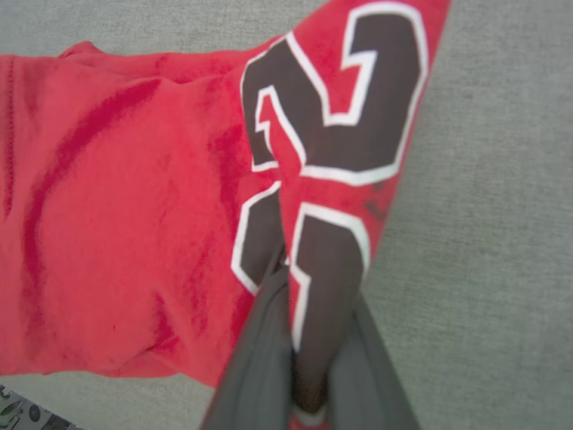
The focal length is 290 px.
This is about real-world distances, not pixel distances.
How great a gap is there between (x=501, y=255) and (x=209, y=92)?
5.91 inches

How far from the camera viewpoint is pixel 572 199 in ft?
0.37

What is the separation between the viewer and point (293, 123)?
0.09 meters

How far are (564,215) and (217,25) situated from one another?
0.20m

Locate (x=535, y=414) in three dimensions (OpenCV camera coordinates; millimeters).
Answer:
(105, 85, 112)

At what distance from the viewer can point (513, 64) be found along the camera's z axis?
124 millimetres

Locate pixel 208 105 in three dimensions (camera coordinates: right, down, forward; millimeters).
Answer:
(-36, -51, 137)

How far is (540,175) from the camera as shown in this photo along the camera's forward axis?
0.12 metres

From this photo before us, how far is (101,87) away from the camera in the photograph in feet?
0.50

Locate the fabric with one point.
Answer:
(162, 208)

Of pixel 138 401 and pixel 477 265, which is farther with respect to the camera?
pixel 138 401

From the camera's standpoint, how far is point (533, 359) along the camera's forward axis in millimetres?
114

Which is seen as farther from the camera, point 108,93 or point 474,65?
point 108,93

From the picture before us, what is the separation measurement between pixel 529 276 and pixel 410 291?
5.0 centimetres

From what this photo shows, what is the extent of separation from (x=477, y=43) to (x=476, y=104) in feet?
0.10

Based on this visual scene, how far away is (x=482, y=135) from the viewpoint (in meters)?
0.12

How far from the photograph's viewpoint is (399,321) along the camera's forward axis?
129 mm

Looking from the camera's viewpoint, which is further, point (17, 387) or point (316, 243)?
point (17, 387)
